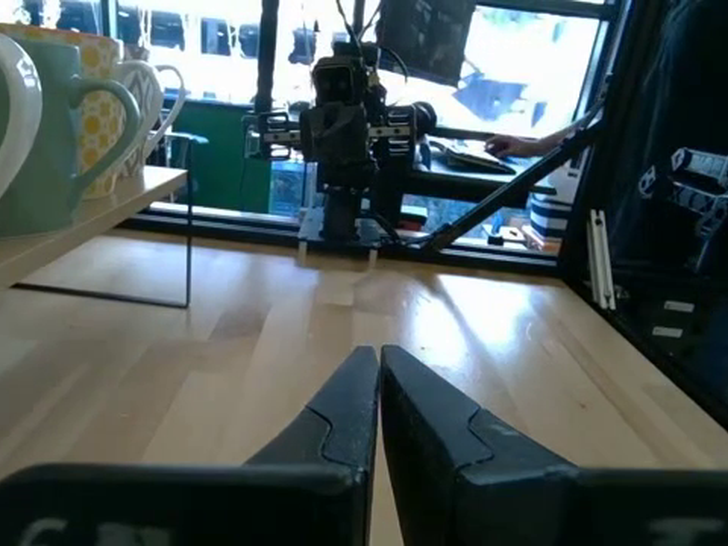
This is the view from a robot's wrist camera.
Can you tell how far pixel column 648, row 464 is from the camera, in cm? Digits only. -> 38.8
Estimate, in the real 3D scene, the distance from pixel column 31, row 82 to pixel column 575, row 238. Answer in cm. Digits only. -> 75.3
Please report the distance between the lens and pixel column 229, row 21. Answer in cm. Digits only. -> 305.7
